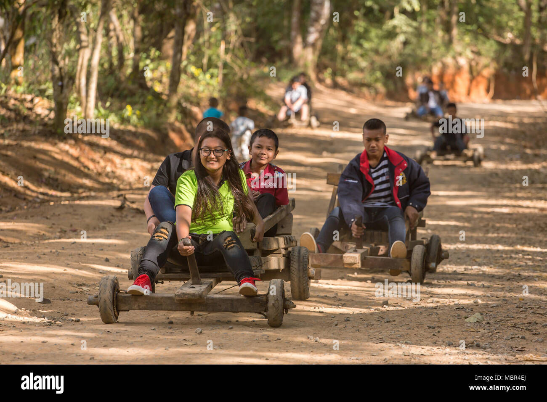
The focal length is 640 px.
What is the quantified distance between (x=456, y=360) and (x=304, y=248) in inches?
81.2

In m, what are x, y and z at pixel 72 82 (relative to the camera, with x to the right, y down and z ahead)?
(-4.07, -2.41, 13.02)

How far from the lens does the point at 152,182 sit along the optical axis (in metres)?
5.61

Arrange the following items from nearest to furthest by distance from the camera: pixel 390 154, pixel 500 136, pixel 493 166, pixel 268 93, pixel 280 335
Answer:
1. pixel 280 335
2. pixel 390 154
3. pixel 493 166
4. pixel 500 136
5. pixel 268 93

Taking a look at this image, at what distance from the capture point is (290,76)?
26781 millimetres

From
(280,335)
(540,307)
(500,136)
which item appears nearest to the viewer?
(280,335)

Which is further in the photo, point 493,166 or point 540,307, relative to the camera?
point 493,166

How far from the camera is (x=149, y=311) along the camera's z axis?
5.46m

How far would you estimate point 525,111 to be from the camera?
83.6ft

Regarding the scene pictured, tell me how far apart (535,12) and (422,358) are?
117 ft

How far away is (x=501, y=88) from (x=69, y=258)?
101 feet

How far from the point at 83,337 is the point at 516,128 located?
2000 centimetres

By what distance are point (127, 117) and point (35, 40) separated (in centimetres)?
275

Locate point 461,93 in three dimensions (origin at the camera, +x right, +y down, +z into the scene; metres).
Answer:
(9.44, -5.38, 32.25)

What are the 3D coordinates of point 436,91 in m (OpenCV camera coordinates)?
(5.58, -3.74, 22.02)

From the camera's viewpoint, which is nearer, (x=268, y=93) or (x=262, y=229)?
(x=262, y=229)

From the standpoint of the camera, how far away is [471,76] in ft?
107

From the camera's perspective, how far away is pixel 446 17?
113ft

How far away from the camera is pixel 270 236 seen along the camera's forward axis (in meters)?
5.78

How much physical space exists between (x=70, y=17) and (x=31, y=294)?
8752 millimetres

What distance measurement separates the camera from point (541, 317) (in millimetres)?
5051

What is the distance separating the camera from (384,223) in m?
6.88

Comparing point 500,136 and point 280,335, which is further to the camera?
point 500,136
